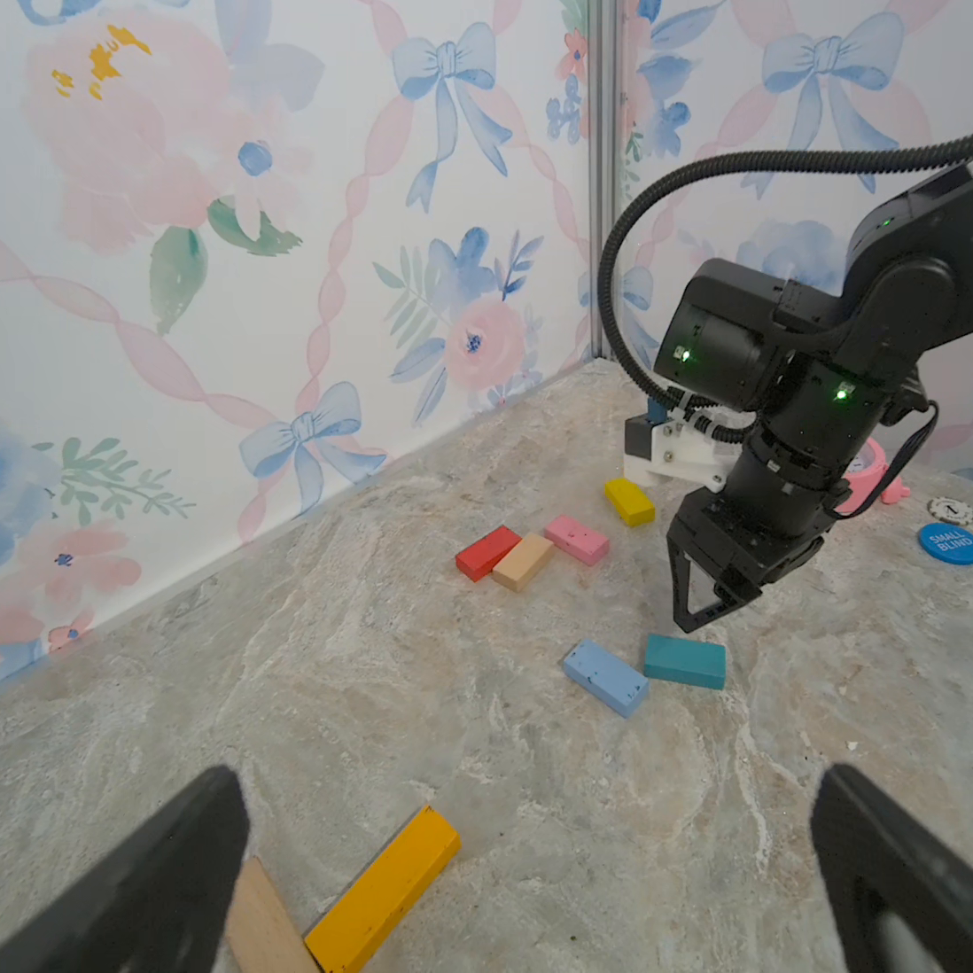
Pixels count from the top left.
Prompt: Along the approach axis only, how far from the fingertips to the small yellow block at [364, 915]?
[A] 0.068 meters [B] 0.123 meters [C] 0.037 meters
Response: B

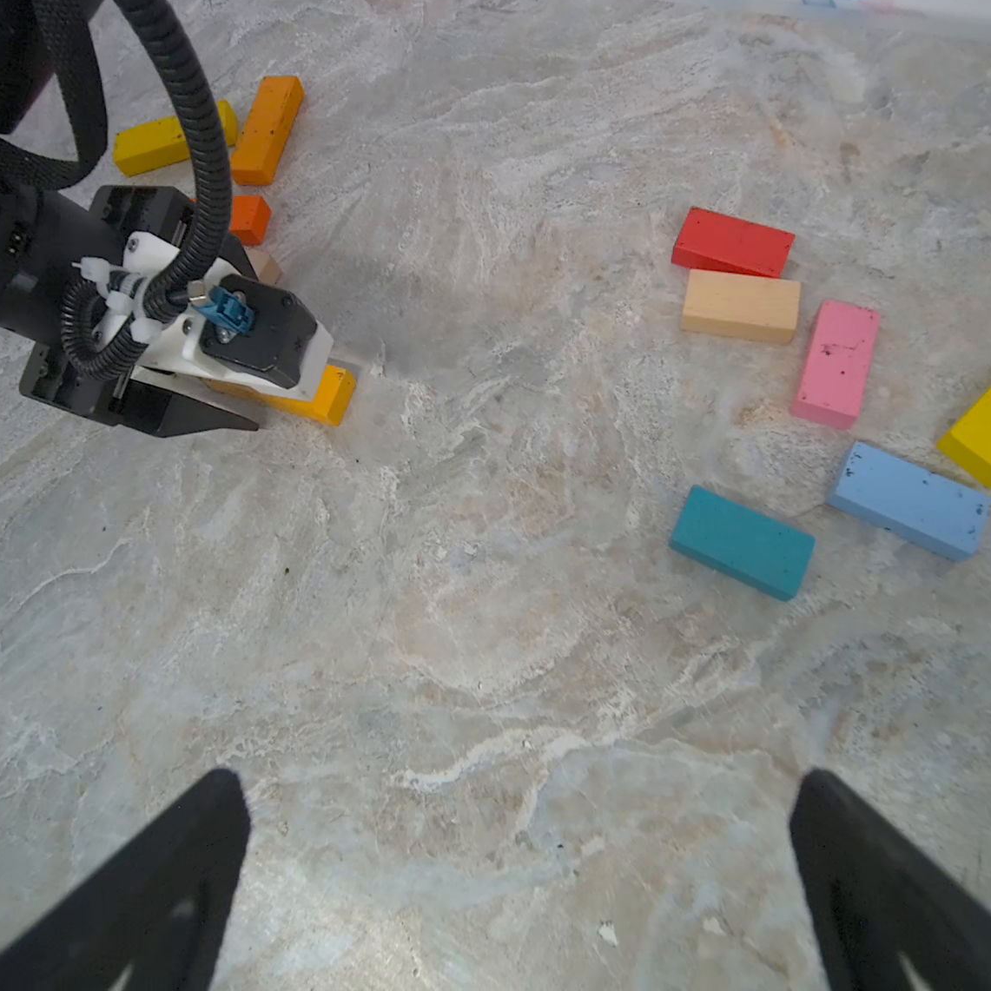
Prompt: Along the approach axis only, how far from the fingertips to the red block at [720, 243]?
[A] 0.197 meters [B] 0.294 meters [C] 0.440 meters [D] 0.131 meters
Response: B

